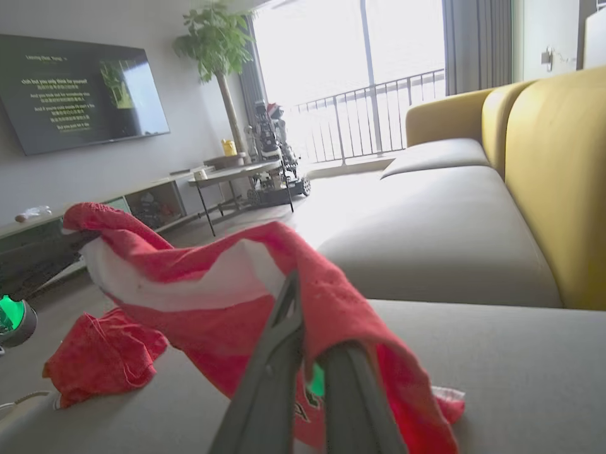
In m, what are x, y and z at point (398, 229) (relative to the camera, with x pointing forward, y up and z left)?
(0.862, -0.007, -0.263)

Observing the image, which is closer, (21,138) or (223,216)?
(21,138)

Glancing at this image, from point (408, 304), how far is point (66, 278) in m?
2.590

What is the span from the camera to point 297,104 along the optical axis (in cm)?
421.5

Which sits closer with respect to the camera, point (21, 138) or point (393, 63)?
point (21, 138)

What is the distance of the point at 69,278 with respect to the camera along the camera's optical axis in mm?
2270

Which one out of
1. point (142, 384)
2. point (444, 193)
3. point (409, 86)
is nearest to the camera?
point (142, 384)

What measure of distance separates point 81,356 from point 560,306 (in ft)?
2.736

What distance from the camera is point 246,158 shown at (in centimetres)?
333.0

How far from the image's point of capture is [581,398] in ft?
0.911

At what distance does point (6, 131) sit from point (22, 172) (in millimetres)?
262

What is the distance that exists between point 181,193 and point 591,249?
2.730 m

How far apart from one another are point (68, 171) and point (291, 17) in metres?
3.108

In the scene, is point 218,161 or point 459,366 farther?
point 218,161

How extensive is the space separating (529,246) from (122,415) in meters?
0.824

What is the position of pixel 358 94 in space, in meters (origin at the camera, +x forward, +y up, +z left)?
(3.881, 1.600, -0.668)

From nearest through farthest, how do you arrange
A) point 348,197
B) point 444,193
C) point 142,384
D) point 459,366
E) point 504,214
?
1. point 459,366
2. point 142,384
3. point 504,214
4. point 444,193
5. point 348,197

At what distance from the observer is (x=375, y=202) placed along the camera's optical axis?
1187 mm

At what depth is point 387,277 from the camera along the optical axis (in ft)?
2.249

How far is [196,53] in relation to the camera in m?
3.320

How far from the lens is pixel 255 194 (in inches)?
129.02

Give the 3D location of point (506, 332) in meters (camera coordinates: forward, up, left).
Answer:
(0.391, -0.138, -0.267)

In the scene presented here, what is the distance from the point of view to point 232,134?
12.059 ft
